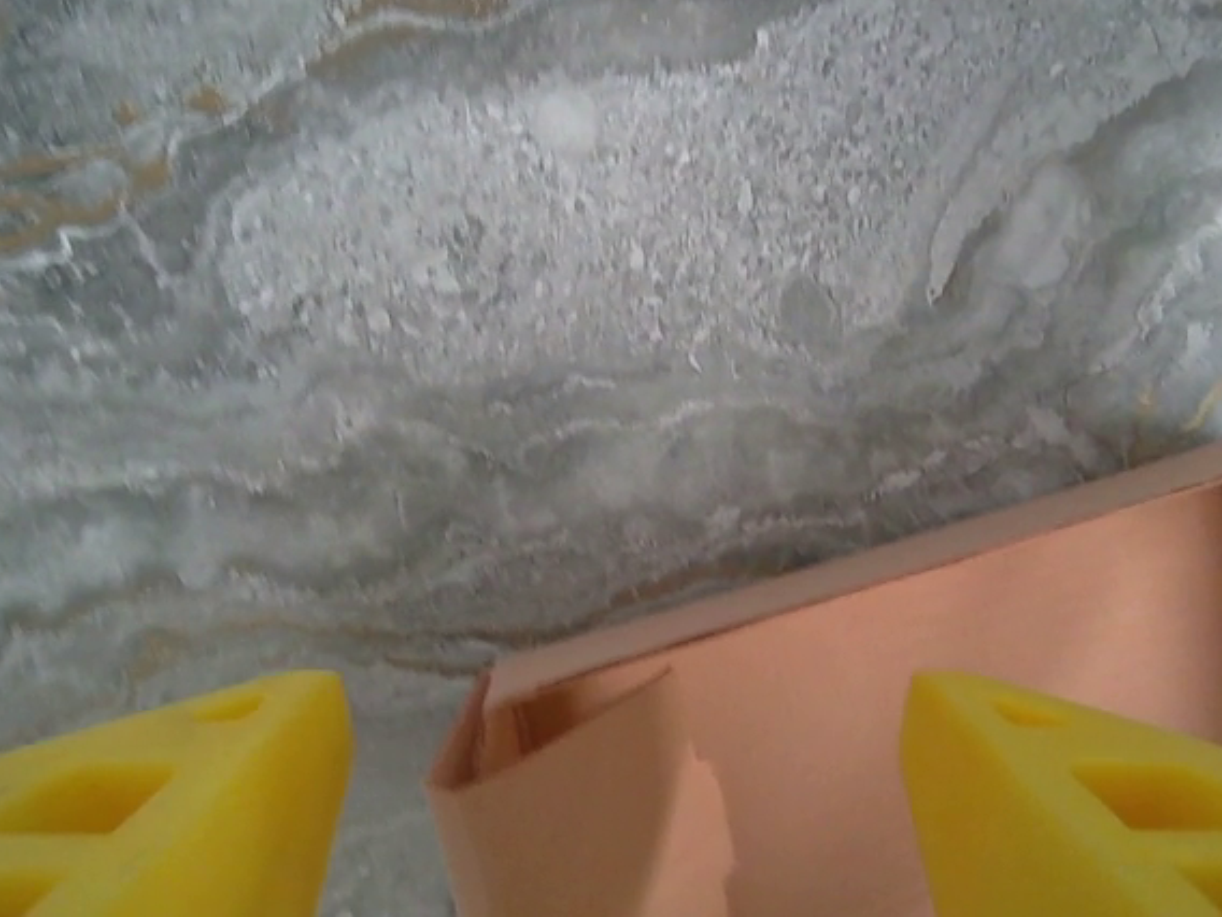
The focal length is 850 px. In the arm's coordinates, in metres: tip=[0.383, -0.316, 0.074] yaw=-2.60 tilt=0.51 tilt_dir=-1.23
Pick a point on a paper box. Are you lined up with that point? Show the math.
Paper box: pixel (590, 760)
Spot straight below the gripper: (599, 644)
Offset right in the image ≈ -0.002 m
Offset up in the image ≈ -0.013 m
Image right, in the arm's axes = (cos(yaw), sin(yaw)) = (cos(-2.60), sin(-2.60)) = (-0.857, -0.516)
Image up, in the arm's axes = (-sin(yaw), cos(yaw)) = (0.516, -0.857)
Move = offset right × image right + offset up × image up = -0.002 × (-0.857, -0.516) + (-0.013) × (0.516, -0.857) = (-0.005, 0.012) m
New position = tip + move = (0.383, -0.316) + (-0.005, 0.012) = (0.378, -0.304) m
Length of the move = √((-0.005)² + 0.012²) = 0.013 m
Lined up (within 0.02 m)? 0.013 < 0.02, so yes
